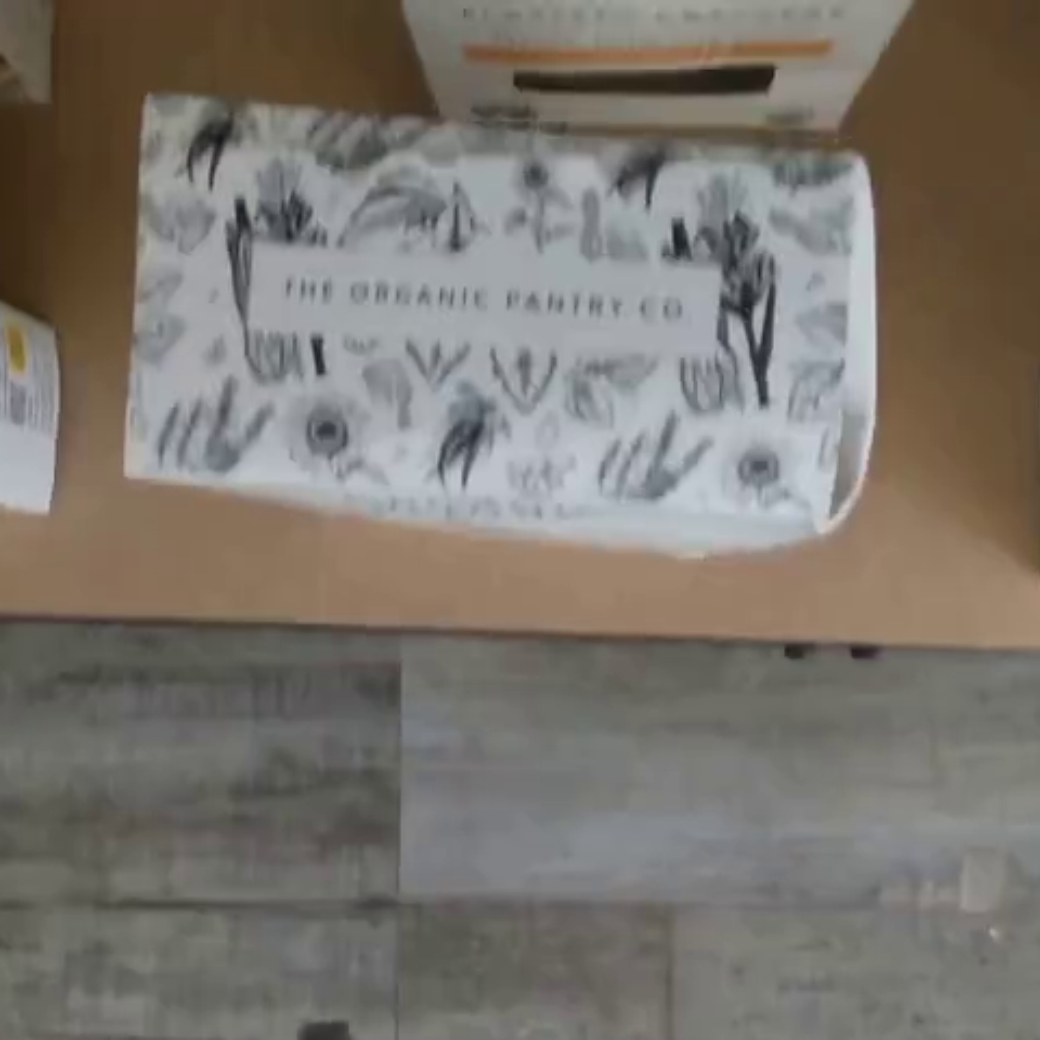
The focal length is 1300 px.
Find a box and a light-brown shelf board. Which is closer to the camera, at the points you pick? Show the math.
Box: pixel (577, 63), depth ≈ 34.2 cm
Light-brown shelf board: pixel (1002, 183), depth ≈ 38.9 cm
Comparison: 34.2 < 38.9
Closer to the camera: box
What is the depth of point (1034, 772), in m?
0.453
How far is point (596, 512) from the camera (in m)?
0.233
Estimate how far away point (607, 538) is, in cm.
31.5
